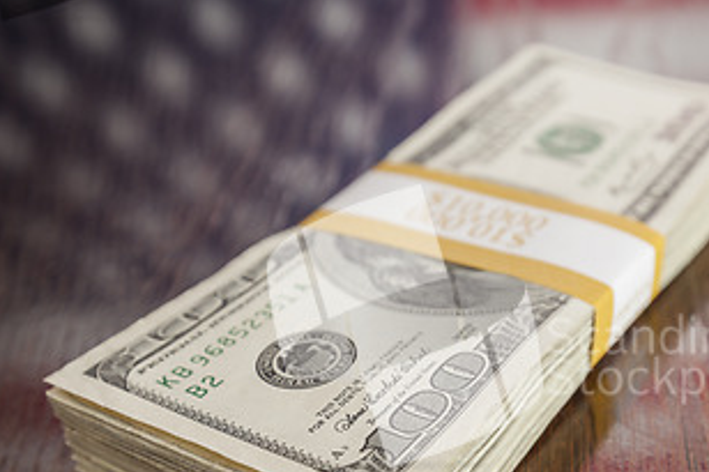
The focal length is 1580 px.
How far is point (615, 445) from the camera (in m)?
0.302
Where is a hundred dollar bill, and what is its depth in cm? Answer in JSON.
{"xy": [401, 330], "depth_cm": 30.2}
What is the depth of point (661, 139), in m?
0.359
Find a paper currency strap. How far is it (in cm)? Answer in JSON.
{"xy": [507, 238], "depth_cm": 32.7}
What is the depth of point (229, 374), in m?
0.291
